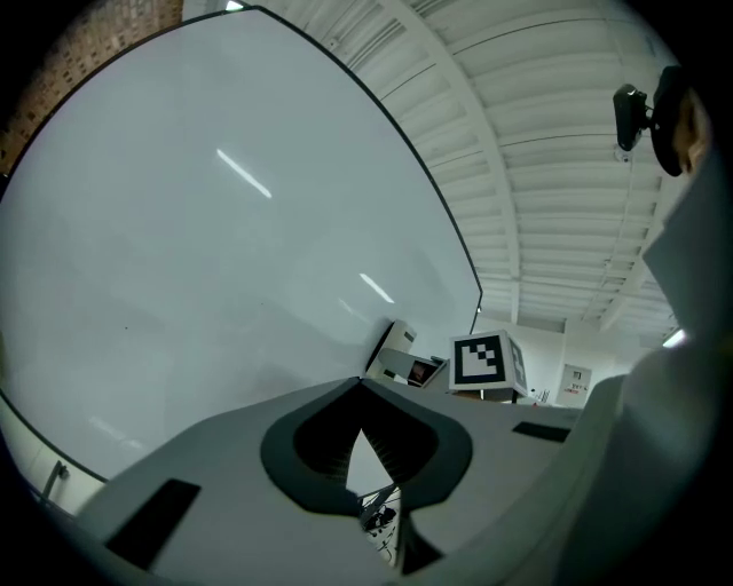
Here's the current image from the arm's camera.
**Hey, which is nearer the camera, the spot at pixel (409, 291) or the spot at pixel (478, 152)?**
The spot at pixel (409, 291).

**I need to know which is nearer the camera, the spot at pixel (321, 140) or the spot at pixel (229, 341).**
The spot at pixel (229, 341).

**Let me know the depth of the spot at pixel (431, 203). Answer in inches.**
17.2 in.

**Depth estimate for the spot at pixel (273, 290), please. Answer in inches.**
8.8 in.

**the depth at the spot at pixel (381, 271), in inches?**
13.4 in.

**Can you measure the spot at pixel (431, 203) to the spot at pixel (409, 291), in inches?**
10.3 in.

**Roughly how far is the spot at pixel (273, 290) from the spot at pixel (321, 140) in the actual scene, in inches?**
10.6 in.

